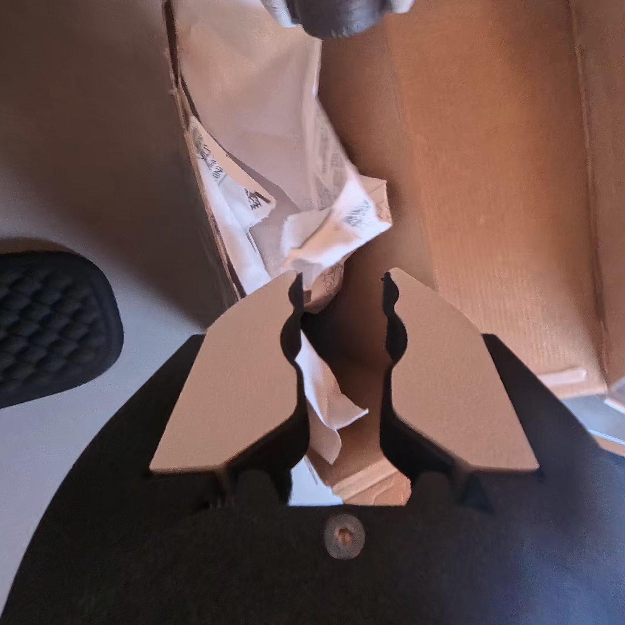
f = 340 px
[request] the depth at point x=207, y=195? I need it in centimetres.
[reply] ~14.2 cm
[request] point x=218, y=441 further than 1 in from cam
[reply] Yes
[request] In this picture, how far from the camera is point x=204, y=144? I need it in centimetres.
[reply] ~13.4 cm
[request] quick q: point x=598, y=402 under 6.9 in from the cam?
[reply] No
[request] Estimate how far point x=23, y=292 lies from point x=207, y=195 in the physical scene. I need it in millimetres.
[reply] ~263 mm
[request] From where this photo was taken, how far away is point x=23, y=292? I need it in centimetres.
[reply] ~31.3 cm
